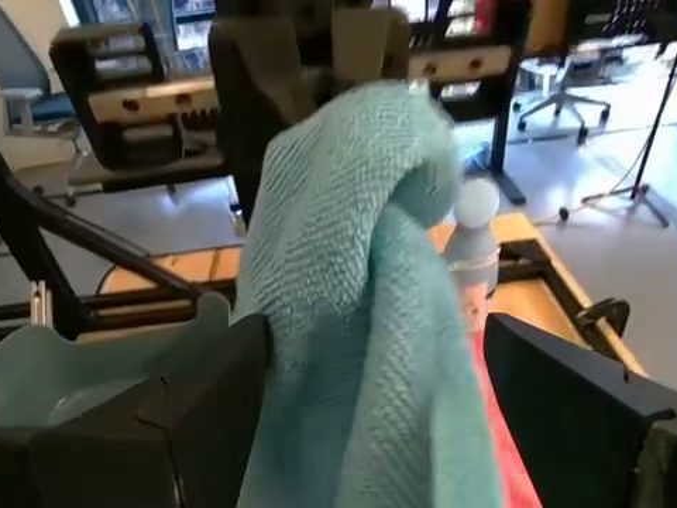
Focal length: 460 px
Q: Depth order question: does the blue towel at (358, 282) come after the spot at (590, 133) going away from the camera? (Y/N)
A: N
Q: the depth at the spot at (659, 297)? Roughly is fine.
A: Estimated at 185 centimeters.
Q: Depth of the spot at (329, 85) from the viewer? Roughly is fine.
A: I'd estimate 17 centimeters.
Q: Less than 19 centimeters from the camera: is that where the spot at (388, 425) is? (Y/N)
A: Y
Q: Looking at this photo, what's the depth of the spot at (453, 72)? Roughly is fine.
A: Depth: 19 centimeters.
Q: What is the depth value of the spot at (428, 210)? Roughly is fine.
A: It's 11 centimeters away.
